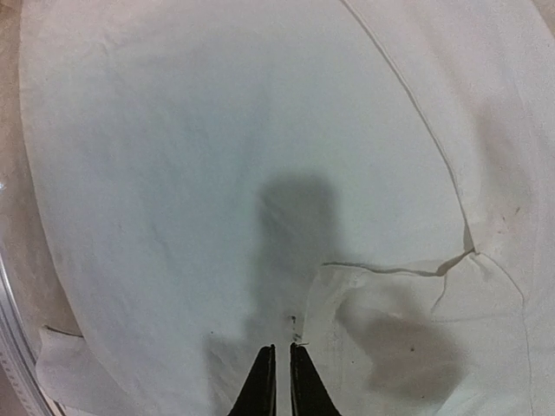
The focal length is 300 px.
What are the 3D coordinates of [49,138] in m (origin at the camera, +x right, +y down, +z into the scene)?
(-0.176, -0.053, 0.176)

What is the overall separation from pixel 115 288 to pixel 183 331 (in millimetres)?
54

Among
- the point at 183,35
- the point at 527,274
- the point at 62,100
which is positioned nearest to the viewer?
the point at 527,274

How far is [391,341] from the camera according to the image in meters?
0.14

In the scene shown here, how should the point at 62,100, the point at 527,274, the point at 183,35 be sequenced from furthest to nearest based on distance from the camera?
the point at 62,100
the point at 183,35
the point at 527,274

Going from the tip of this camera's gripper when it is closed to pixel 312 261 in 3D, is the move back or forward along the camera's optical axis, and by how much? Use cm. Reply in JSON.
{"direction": "forward", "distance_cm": 5.1}

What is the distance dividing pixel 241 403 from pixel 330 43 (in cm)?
15.6

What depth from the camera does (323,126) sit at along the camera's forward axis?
139 millimetres

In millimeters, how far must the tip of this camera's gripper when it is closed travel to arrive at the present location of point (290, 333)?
57

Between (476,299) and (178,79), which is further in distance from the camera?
(178,79)

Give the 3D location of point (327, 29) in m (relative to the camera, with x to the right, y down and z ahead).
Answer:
(0.025, -0.094, 0.135)

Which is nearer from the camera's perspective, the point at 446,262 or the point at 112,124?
the point at 446,262

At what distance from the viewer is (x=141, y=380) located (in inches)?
6.72

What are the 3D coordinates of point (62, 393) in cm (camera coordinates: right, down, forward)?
(-21.4, 18.4, 19.7)

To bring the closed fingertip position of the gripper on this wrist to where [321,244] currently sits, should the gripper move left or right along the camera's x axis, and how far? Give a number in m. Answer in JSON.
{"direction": "right", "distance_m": 0.019}

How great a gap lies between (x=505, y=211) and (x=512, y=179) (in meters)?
0.02

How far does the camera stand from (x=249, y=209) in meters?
0.15

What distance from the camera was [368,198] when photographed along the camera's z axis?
137 mm

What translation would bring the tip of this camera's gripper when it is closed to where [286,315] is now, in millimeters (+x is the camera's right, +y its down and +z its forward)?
(3, 4, 55)

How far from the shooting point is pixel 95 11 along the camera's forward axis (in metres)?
0.16

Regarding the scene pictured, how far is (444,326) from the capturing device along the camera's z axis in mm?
133

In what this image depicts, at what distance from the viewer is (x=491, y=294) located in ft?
0.42

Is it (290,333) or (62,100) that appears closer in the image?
(290,333)

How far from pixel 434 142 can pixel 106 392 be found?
0.951ft

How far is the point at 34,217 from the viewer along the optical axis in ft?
0.61

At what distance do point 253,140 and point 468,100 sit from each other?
115mm

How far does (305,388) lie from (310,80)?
132mm
